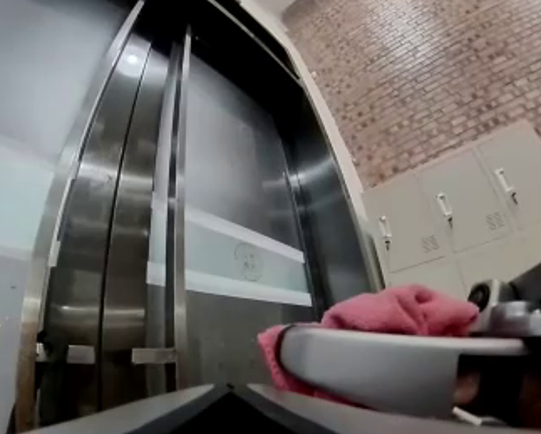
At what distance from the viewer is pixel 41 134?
0.398m

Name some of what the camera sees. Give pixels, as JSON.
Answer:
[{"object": "brick wall", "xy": [456, 57]}]

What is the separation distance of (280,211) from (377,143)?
1167 millimetres

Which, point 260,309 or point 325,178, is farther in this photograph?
point 325,178

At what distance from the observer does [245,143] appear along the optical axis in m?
1.116

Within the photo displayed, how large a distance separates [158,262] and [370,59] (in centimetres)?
245.0

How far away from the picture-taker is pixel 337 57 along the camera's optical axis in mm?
2340

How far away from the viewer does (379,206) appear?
1250 millimetres

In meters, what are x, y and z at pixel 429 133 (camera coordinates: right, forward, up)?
(1.070, 1.626, 0.579)

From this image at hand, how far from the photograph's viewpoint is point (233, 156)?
3.243 ft

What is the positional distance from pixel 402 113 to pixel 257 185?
1417 mm

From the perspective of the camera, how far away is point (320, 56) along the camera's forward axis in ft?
8.137

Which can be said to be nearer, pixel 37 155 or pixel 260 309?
pixel 37 155

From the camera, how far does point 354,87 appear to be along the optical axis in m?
2.117

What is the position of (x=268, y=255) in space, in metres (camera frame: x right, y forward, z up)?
(-0.004, 0.891, -0.135)

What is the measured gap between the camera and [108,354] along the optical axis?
1.067 ft

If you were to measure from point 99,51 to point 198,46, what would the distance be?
26.70 inches

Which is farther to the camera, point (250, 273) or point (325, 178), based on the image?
point (325, 178)
